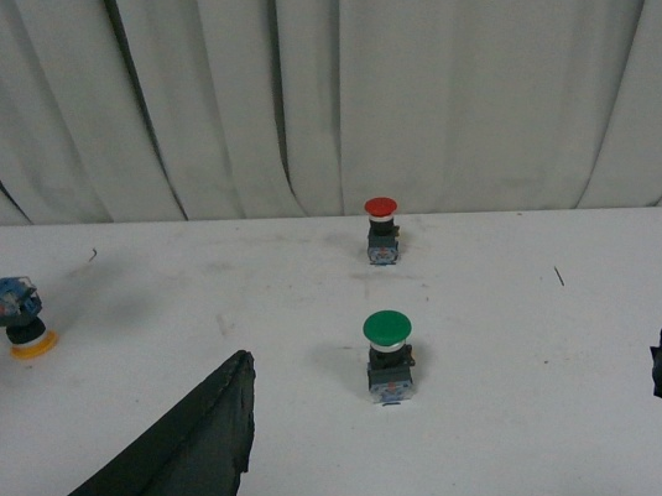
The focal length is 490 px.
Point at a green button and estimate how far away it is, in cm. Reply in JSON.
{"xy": [386, 328], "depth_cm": 39.3}
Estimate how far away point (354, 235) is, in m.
0.67
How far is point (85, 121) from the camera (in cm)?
61.7
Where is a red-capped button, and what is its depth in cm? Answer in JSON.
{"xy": [380, 205], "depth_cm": 58.4}
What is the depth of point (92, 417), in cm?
42.1
